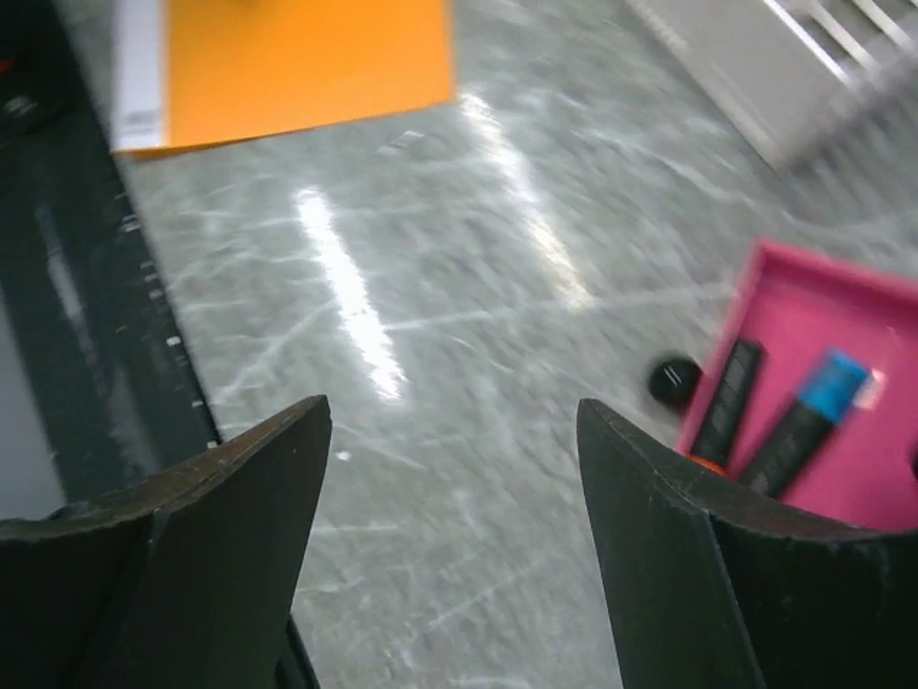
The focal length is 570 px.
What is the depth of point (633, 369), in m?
0.337
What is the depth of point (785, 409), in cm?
29.8
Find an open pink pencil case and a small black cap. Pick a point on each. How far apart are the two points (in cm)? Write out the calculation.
Open pink pencil case: pixel (846, 431), depth ≈ 30.1 cm
Small black cap: pixel (674, 382), depth ≈ 29.9 cm
Offset across the image ≈ 9.8 cm
Depth offset = 30.1 - 29.9 = 0.2 cm
Distance = √(offset across the image² + depth offset²) = √(9.8² + 0.2²) = 9.8 cm
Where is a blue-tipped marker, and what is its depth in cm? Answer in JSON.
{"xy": [815, 414], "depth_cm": 29.1}
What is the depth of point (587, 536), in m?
0.328
